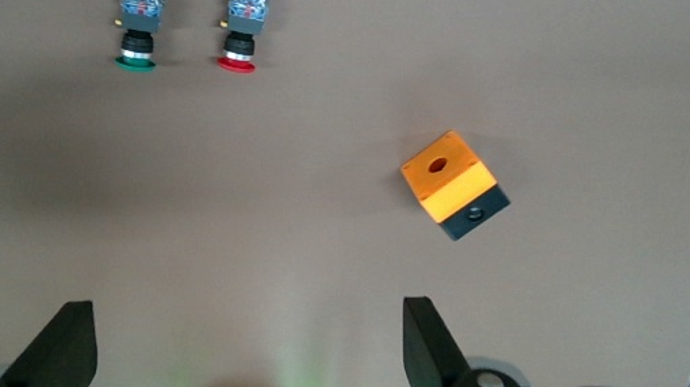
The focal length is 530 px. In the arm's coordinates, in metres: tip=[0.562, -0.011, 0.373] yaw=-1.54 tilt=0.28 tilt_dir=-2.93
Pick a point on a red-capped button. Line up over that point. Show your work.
Red-capped button: pixel (242, 27)
Going straight down, the gripper lands at: (249, 36)
Error right in the image ≈ -0.006 m
Error up in the image ≈ 0.010 m
Image right, in the arm's axes = (cos(yaw), sin(yaw)) = (cos(-1.54), sin(-1.54)) = (0.031, -1.000)
Image up, in the arm's axes = (-sin(yaw), cos(yaw)) = (1.000, 0.031)
Move = error right * image right + error up * image up = -0.006 * (0.031, -1.000) + 0.010 * (1.000, 0.031) = (0.010, 0.006) m
Target = tip + move = (0.562, -0.011) + (0.010, 0.006) = (0.572, -0.005) m
Distance to move = sqrt(0.010^2 + 0.006^2) = 0.012 m
Lined up before moving (within 0.02 m)? 0.012 < 0.02, so yes
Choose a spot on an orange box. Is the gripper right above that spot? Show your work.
Orange box: pixel (452, 183)
Going straight down, the gripper lands at: (249, 36)
Error right in the image ≈ 0.194 m
Error up in the image ≈ -0.139 m
Image right, in the arm's axes = (cos(yaw), sin(yaw)) = (cos(-1.54), sin(-1.54)) = (0.031, -1.000)
Image up, in the arm's axes = (-sin(yaw), cos(yaw)) = (1.000, 0.031)
Move = error right * image right + error up * image up = 0.194 * (0.031, -1.000) + (-0.139) * (1.000, 0.031) = (-0.133, -0.198) m
Target = tip + move = (0.562, -0.011) + (-0.133, -0.198) = (0.429, -0.209) m
Distance to move = sqrt((-0.133)^2 + (-0.198)^2) = 0.239 m
Lined up (within 0.02 m)? 0.239 >= 0.02, so no
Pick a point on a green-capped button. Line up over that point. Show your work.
Green-capped button: pixel (138, 23)
Going straight down, the gripper lands at: (249, 36)
Error right in the image ≈ -0.101 m
Error up in the image ≈ 0.016 m
Image right, in the arm's axes = (cos(yaw), sin(yaw)) = (cos(-1.54), sin(-1.54)) = (0.031, -1.000)
Image up, in the arm's axes = (-sin(yaw), cos(yaw)) = (1.000, 0.031)
Move = error right * image right + error up * image up = -0.101 * (0.031, -1.000) + 0.016 * (1.000, 0.031) = (0.013, 0.101) m
Target = tip + move = (0.562, -0.011) + (0.013, 0.101) = (0.575, 0.090) m
Distance to move = sqrt(0.013^2 + 0.101^2) = 0.102 m
Lined up before moving (within 0.02 m)? 0.102 >= 0.02, so no
